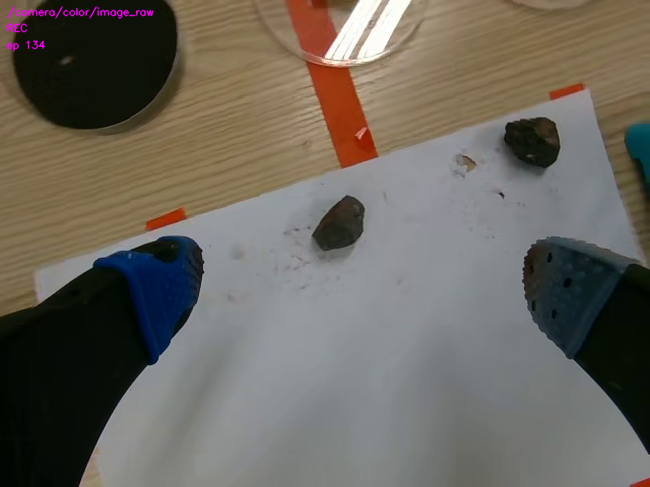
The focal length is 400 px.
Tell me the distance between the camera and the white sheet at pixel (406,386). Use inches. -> around 8.0 in
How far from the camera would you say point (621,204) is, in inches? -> around 8.1 in
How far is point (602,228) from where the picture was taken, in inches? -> around 8.1 in
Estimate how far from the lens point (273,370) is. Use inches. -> around 7.9 in
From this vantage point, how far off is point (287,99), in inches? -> around 8.0 in
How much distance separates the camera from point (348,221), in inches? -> around 7.3 in
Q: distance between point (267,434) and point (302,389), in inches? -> around 1.1 in
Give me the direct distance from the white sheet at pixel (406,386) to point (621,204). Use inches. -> around 5.8 in
